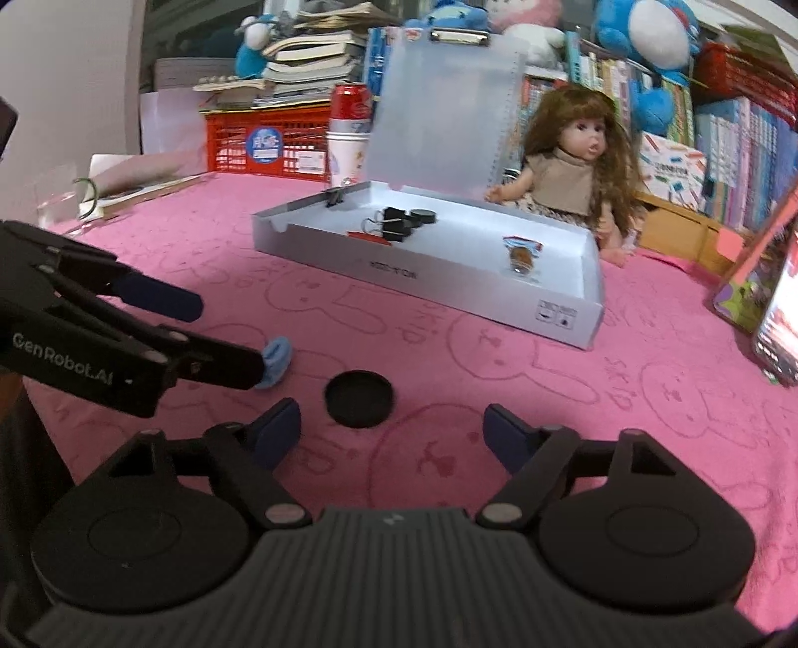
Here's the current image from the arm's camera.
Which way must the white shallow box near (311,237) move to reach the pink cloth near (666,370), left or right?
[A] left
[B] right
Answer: [B] right
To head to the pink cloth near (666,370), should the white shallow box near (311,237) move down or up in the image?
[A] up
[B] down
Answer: [B] down
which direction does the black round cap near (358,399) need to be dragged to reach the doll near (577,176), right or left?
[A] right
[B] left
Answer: [A] right
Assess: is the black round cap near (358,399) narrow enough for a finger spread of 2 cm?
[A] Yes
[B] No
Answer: [B] No
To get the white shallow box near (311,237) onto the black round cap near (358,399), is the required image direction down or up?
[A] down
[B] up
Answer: [A] down
